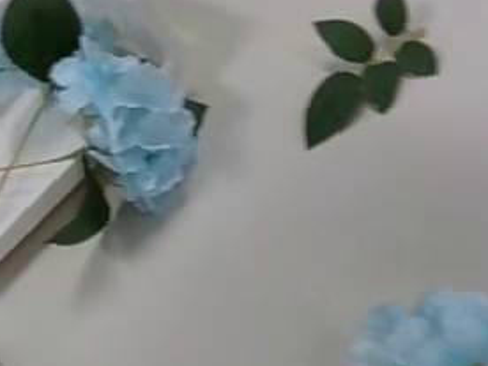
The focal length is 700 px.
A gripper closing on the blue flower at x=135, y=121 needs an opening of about 9.4 cm.
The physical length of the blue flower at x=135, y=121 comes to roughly 15.8 cm.
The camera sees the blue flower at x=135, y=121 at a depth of 59.8 cm.
